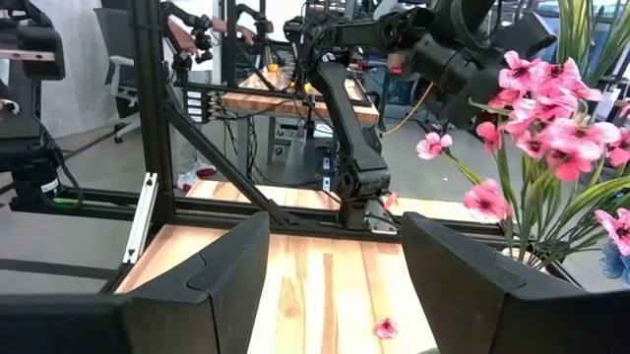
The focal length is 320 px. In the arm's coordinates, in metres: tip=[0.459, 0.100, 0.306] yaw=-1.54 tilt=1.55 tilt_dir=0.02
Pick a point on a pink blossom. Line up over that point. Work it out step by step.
Pink blossom: at (615, 225)
Spot straight below the gripper: below the image
Offset right in the image ~ 0.215 m
Offset up in the image ~ 0.105 m
Image right, in the arm's axes = (cos(yaw), sin(yaw)) = (cos(-1.54), sin(-1.54)) = (0.031, -1.000)
Image up, in the arm's axes = (-sin(yaw), cos(yaw)) = (1.000, 0.031)
Move = offset right * image right + offset up * image up = 0.215 * (0.031, -1.000) + 0.105 * (1.000, 0.031) = (0.112, -0.212) m
Goal = tip + move = (0.459, 0.100) + (0.112, -0.212) = (0.571, -0.112) m
Length of the move = sqrt(0.112**2 + (-0.212)**2) = 0.240 m
Lined up before the move (within 0.02 m)? 0.240 >= 0.02, so no
